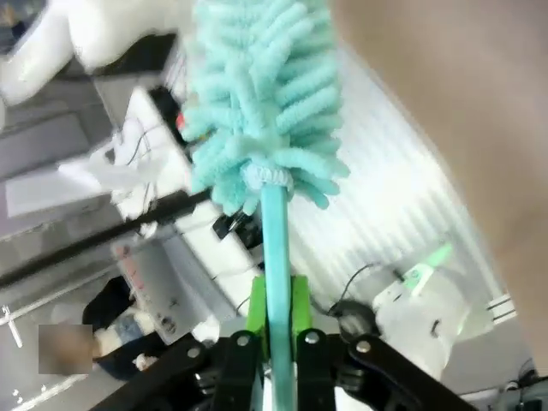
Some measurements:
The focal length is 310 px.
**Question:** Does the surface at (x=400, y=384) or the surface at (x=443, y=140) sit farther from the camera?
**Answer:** the surface at (x=443, y=140)

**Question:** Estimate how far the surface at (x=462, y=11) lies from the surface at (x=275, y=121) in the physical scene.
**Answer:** 13.5 inches

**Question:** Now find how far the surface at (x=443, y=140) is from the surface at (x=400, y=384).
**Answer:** 13.9 inches

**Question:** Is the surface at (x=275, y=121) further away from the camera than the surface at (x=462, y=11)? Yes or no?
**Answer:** no

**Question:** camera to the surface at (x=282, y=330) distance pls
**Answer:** 4.5 inches

